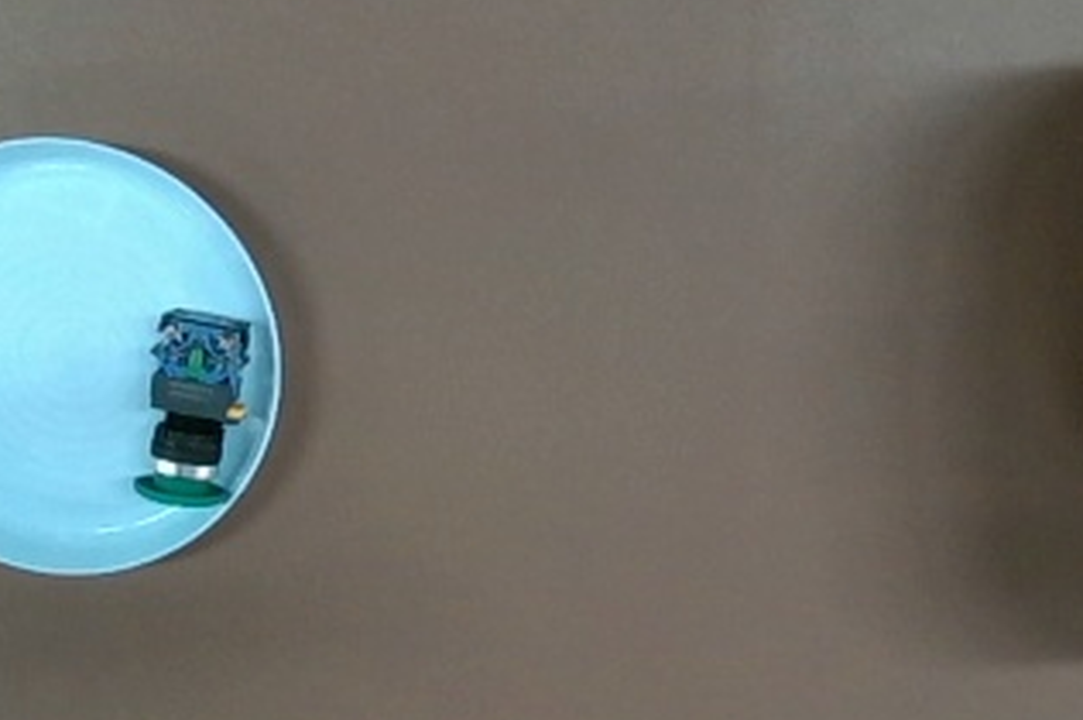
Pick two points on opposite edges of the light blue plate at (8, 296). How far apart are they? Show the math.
Actual span ≈ 18.4 cm
Edge pixels: (61, 138), (61, 570)
Span in the image = 570 - 138 = 432 px
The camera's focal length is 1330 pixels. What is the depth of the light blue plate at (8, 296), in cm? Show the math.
Distance from the camera = focal length * actual span / span in the image = 1330 * 18.4 / 432 = 56.6 cm
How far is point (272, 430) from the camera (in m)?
0.551
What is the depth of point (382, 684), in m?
0.598
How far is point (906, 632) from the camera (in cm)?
58.5
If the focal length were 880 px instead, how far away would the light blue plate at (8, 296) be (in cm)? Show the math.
Distance from the camera = focal length * actual span / span in the image = 880 * 18.4 / 432 = 37.5 cm
